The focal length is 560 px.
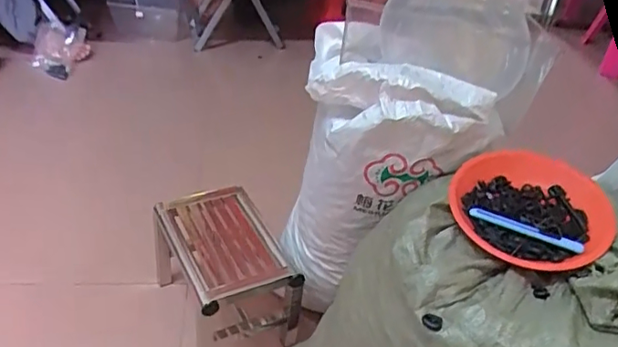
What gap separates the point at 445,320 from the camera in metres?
0.61

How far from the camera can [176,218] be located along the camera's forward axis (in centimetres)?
117.7

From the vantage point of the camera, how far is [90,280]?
1267 mm

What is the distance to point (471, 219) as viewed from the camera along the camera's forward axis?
2.321 feet

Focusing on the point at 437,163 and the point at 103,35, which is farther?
the point at 103,35

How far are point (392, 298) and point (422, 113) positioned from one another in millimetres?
254

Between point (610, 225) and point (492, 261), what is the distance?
0.545ft

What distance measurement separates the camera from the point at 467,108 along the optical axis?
30.32 inches

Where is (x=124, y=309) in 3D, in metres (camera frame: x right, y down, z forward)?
(-0.446, 0.328, 1.350)

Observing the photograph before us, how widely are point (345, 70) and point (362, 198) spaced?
191mm

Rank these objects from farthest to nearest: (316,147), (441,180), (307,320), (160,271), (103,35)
(103,35), (160,271), (307,320), (316,147), (441,180)

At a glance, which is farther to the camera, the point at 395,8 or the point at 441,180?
the point at 395,8

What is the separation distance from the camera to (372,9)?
2.818 ft

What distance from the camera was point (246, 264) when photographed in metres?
1.26

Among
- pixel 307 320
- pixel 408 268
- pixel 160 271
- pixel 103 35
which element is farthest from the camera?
pixel 103 35

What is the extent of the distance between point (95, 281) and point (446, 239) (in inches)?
35.55

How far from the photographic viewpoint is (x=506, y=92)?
882 millimetres

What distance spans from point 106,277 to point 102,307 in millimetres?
104

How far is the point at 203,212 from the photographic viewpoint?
1190 millimetres

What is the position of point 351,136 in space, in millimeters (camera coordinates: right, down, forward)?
(62, -54, 808)

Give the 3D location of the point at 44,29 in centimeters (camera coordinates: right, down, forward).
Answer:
(-104.4, -56.7, 221.0)

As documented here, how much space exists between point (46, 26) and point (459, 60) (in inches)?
68.99

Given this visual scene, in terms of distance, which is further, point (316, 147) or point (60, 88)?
point (60, 88)
